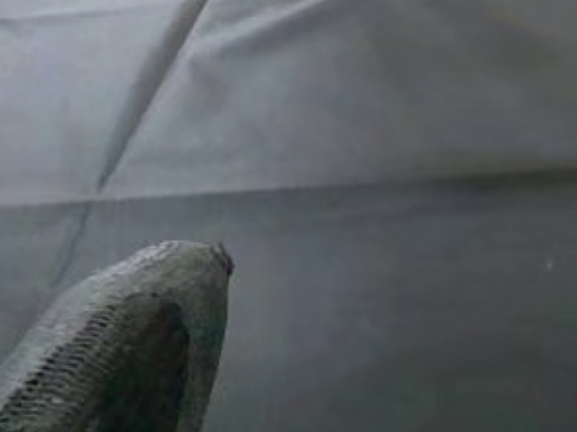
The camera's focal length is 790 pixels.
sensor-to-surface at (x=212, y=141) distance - 29 cm
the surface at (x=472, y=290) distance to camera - 21 cm
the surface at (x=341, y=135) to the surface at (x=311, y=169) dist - 2 cm
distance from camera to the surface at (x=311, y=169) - 27 cm
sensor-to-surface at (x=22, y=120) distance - 34 cm
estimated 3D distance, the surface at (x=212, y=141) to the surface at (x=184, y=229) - 6 cm
